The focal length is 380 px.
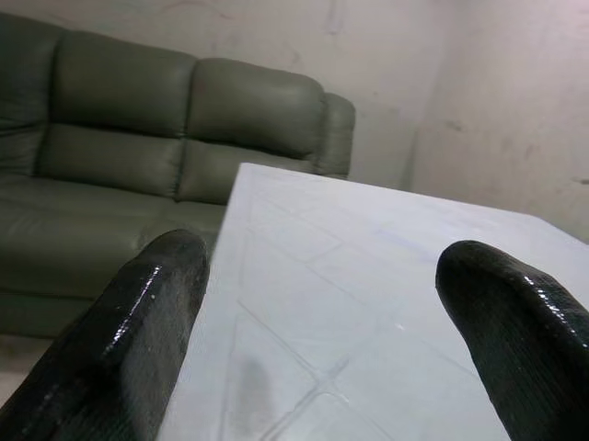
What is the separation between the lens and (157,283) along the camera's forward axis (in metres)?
0.071

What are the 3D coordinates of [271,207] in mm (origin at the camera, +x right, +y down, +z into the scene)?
(-45, -24, 619)

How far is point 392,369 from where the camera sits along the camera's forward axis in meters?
0.302

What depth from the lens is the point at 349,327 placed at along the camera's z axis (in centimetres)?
34.5

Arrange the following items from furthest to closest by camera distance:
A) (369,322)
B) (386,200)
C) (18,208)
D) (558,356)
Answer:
(18,208) > (386,200) > (369,322) > (558,356)

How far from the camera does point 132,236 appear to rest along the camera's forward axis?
1.018 metres

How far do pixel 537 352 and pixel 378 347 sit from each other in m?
0.275

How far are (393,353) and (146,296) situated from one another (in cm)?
29.6

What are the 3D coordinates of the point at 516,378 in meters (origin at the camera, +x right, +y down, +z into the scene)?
(0.042, 0.030, 0.071)

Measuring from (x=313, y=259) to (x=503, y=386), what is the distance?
0.390 m

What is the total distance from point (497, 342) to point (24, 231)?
1134mm

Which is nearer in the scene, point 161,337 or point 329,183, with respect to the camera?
point 161,337

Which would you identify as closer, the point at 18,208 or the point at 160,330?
the point at 160,330

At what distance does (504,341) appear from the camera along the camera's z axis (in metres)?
0.075

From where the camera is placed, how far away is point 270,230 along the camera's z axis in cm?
52.5

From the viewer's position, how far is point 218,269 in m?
0.392

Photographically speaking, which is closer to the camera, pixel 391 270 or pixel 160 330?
pixel 160 330

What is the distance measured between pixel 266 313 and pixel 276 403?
0.326 feet

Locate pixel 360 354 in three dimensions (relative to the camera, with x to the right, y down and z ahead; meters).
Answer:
(0.052, 0.111, 0.313)

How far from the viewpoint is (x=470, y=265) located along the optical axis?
8.9 centimetres

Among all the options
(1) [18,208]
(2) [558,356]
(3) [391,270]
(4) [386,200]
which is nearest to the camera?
(2) [558,356]

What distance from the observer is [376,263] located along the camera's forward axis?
495 mm

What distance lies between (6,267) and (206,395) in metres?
0.960
